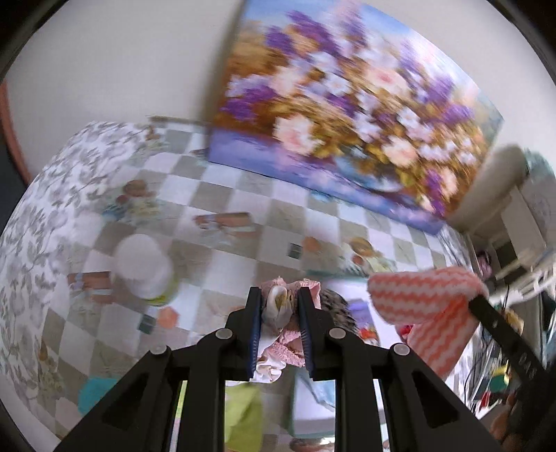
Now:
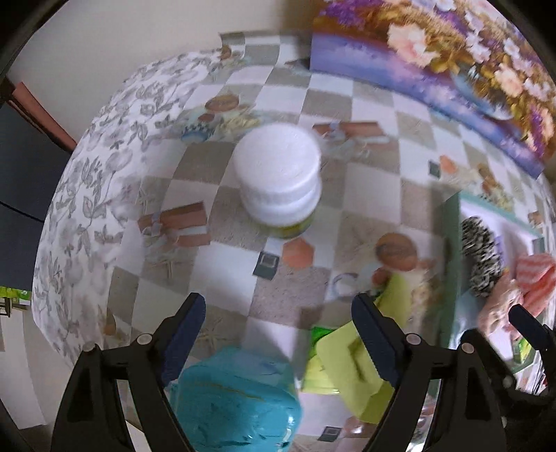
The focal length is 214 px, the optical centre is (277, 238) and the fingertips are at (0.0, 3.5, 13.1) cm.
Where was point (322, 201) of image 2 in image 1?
[189, 280]
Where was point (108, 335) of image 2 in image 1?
[42, 360]
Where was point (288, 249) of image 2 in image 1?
[161, 314]
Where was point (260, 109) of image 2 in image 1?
[160, 198]
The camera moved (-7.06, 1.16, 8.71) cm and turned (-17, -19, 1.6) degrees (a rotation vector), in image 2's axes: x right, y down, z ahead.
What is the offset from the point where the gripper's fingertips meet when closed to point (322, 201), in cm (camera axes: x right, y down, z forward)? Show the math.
Match in image 1: (189, 280)
Lens distortion: too large to triangulate
Estimated depth ≈ 21.2 cm
Right of the camera ≈ 4.6 cm
Down from the camera ≈ -3.8 cm
Offset = (right, down, depth) - fingertips = (4.6, -3.8, 21.2) - (0.0, 3.5, 13.1) = (4.6, -7.3, 8.1) cm
Would closing now pinch that exact spot? no
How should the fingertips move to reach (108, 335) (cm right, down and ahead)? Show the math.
Match in image 1: (42, 360)
Lens distortion: too large to triangulate
Estimated depth ≈ 19.1 cm
Right of the camera ≈ -21.8 cm
Down from the camera ≈ 12.5 cm
Offset = (right, down, depth) - fingertips = (-21.8, 12.5, 19.1) - (0.0, 3.5, 13.1) = (-21.8, 9.0, 6.0) cm
Would closing now pinch that exact spot? no
